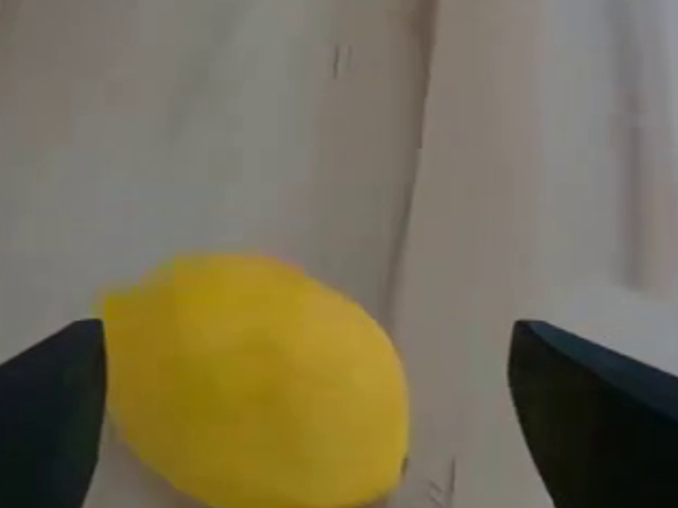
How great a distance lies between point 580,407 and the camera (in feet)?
0.30

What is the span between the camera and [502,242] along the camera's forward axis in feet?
0.71

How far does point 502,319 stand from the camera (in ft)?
0.68

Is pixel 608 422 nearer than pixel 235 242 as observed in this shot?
Yes

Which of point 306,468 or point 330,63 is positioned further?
point 330,63

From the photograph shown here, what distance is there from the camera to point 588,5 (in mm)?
276

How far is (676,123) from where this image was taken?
0.871ft

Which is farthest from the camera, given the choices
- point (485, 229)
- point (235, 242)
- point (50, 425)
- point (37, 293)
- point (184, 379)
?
point (485, 229)

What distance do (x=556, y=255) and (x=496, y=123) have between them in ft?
0.15

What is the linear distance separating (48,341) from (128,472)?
7.2cm

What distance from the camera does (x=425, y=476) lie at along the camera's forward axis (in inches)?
7.05

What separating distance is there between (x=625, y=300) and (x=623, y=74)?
0.09m

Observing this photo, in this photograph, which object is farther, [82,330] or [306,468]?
[306,468]

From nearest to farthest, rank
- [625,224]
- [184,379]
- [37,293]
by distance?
[184,379]
[37,293]
[625,224]

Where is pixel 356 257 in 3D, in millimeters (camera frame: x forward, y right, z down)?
(197, 4, 1)

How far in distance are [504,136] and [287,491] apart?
0.477 ft

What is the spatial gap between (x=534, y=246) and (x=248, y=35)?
109 mm

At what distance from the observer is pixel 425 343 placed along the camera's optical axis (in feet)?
0.64

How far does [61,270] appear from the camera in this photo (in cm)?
16.6

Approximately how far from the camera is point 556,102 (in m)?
0.25

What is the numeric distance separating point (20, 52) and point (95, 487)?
118mm

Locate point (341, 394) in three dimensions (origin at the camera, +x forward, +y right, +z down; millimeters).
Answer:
(133, 0, 26)

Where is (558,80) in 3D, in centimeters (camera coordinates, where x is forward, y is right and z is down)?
(25.3, 7.6, -6.1)
